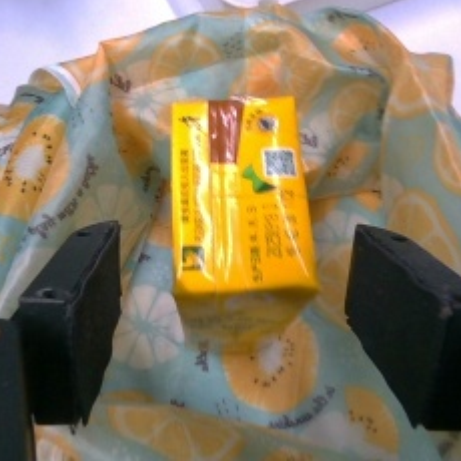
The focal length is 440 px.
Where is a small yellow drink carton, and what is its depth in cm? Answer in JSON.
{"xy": [247, 285], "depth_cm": 11.6}
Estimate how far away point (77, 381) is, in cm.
7.2
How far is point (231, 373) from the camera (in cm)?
20.5
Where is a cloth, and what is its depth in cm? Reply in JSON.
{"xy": [59, 167], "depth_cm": 16.3}
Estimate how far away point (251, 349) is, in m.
0.203
